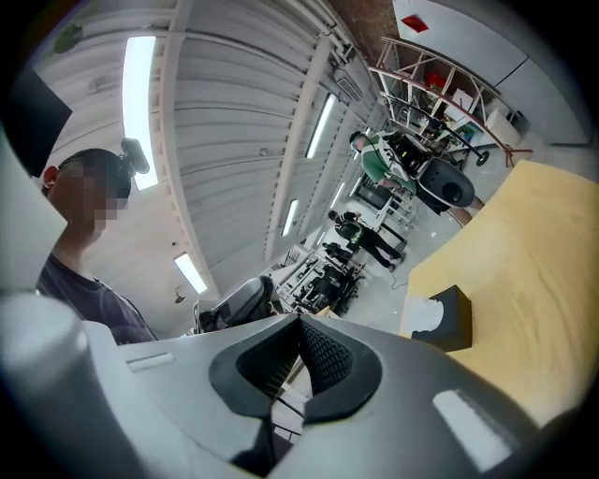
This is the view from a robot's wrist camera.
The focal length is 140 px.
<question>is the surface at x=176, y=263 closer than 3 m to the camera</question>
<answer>yes</answer>
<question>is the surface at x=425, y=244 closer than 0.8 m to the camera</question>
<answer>no</answer>
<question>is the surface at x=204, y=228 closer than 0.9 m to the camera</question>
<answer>no</answer>
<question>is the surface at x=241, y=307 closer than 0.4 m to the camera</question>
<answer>yes</answer>
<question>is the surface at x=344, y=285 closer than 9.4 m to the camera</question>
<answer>yes</answer>
